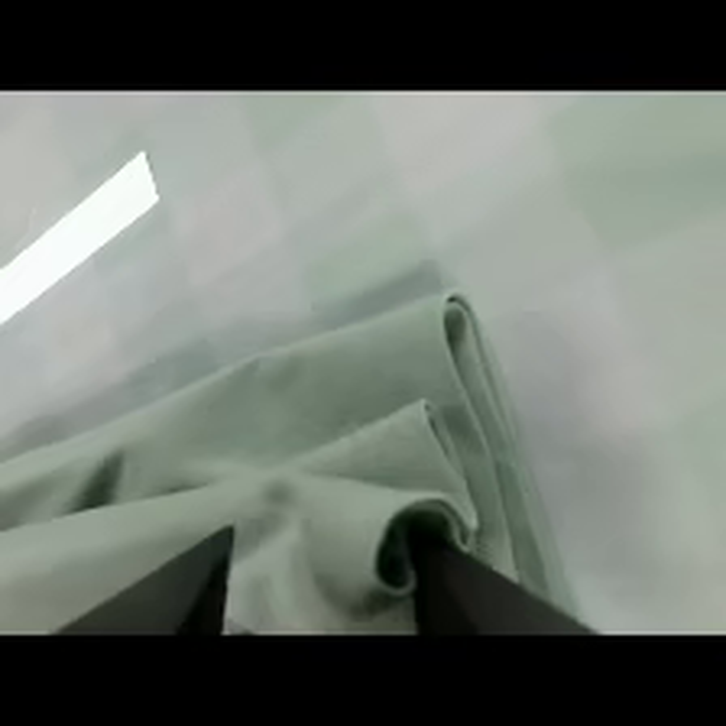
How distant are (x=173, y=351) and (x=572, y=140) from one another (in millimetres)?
134

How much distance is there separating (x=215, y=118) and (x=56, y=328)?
9.6cm

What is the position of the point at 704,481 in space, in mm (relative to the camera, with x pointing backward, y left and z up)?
(-162, -85, -17)

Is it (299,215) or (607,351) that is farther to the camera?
(299,215)

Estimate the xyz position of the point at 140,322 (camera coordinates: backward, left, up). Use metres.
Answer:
(-0.249, 0.058, 0.028)

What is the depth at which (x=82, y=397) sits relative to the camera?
10.35 inches

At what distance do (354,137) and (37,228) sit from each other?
0.135 metres

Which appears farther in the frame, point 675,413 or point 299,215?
point 299,215

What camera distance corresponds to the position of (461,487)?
0.559 feet

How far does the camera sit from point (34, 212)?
0.909 ft

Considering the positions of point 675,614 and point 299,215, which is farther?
point 299,215

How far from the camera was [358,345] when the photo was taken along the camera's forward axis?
0.185 m

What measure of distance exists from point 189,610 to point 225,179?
137 millimetres

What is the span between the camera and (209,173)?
23.2 centimetres

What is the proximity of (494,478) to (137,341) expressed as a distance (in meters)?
0.133

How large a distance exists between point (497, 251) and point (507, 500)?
6.2 centimetres

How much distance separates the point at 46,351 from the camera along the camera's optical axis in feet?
0.895

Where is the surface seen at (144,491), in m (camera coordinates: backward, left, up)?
(-0.217, 0.050, -0.025)

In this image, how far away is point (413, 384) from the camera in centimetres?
17.7

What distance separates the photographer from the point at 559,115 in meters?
0.176

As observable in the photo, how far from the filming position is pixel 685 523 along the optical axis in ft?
0.539
